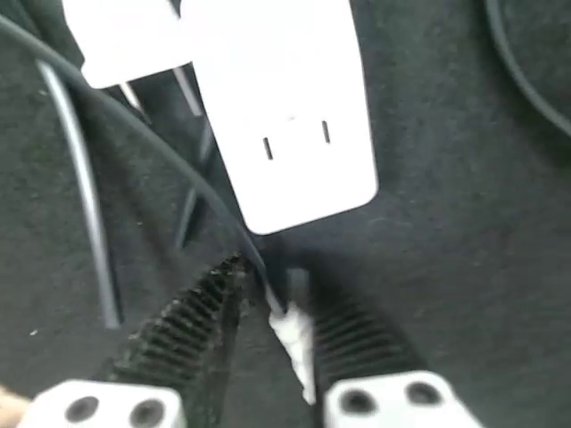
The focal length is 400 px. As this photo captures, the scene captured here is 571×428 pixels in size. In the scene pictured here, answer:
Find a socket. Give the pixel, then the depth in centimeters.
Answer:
[285, 134], 8.3 centimeters

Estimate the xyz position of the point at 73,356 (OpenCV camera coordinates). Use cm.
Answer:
(-7.0, 5.1, 13.9)

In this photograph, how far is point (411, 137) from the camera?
10.3cm

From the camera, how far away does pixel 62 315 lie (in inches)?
5.14

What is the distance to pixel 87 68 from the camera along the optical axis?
0.08 metres

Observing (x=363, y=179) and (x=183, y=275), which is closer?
(x=363, y=179)

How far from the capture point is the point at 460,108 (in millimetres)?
100

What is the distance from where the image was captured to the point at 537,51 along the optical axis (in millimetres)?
94

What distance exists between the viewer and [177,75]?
0.10 metres

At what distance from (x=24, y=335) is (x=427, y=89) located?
0.14 meters

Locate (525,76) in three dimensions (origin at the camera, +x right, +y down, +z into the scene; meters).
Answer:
(0.058, -0.031, 0.096)

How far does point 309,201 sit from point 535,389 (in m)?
0.12

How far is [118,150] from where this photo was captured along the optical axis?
105mm

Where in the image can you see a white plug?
[292, 337]

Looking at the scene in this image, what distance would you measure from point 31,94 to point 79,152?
1.8 cm

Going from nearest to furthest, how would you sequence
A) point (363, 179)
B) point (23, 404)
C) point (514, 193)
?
point (363, 179)
point (514, 193)
point (23, 404)

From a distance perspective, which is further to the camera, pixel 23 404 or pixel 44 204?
pixel 23 404

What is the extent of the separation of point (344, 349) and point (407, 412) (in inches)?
0.79

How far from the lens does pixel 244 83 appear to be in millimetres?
79
